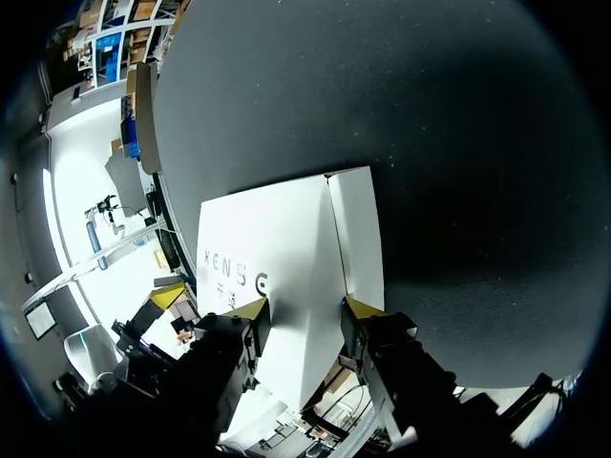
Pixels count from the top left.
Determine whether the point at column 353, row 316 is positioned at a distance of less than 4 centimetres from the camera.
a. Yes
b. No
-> b.
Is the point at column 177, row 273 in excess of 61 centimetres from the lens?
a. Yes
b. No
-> a.
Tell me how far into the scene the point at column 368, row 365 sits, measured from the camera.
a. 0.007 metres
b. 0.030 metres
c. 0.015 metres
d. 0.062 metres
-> d.
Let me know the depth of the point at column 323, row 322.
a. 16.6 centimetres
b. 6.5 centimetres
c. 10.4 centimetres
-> c.
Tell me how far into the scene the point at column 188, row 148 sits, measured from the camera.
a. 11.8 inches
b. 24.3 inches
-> a.
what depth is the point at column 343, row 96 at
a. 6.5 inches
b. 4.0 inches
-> b.
